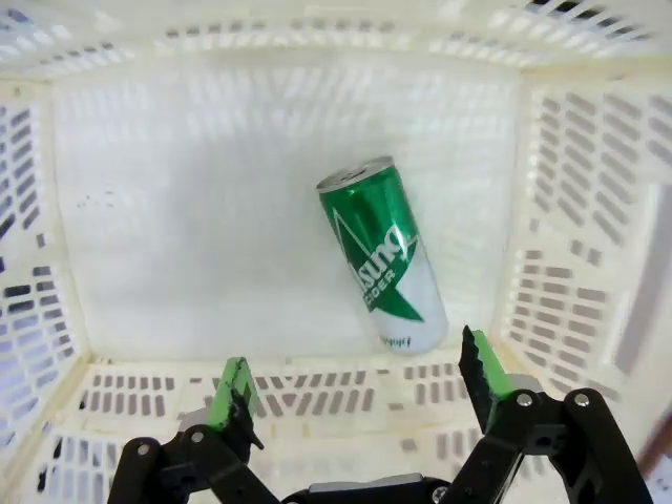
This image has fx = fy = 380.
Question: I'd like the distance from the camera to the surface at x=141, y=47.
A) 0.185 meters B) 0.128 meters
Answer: A)

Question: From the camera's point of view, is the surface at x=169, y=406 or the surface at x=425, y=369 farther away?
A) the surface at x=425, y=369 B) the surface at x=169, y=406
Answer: A)

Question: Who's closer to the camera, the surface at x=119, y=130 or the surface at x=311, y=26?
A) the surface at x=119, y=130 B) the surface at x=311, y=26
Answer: B)

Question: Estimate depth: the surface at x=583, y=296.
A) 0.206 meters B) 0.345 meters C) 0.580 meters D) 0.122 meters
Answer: A)

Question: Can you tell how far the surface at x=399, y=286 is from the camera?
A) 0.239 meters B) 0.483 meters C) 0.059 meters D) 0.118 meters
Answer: A)

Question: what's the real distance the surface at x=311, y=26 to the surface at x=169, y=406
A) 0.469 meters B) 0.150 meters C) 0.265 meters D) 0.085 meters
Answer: C)

